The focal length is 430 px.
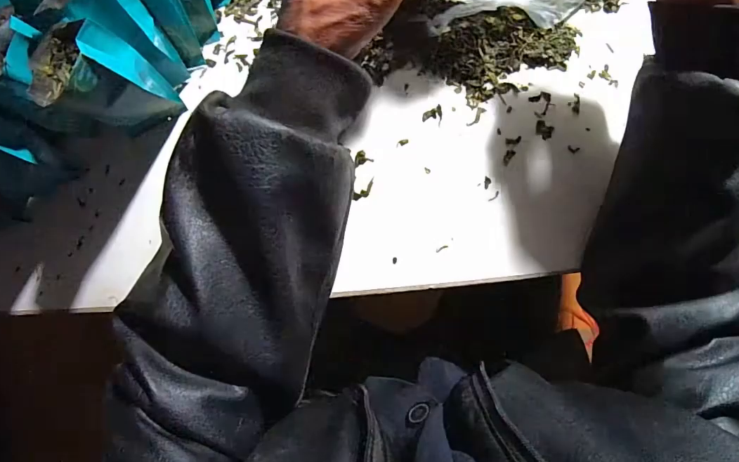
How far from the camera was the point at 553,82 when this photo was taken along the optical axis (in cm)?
29.6

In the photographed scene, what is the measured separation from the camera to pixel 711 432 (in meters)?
0.162

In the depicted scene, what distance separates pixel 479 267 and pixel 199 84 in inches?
9.85

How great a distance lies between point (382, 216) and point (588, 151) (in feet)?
0.544

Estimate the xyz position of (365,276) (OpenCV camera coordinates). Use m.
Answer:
(-0.003, 0.031, 0.298)

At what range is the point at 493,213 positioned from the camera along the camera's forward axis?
0.297m

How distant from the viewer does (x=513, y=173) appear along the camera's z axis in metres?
0.296

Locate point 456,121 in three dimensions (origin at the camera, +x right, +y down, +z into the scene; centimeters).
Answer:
(6.1, -7.9, 29.7)

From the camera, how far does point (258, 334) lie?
0.731ft

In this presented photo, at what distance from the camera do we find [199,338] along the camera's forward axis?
215 mm

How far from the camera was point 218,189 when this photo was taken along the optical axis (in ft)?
0.697

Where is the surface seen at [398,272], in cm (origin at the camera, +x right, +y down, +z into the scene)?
(2.0, 2.9, 29.7)

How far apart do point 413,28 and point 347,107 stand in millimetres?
110

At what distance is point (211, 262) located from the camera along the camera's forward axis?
8.47 inches

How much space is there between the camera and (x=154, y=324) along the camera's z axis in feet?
0.728
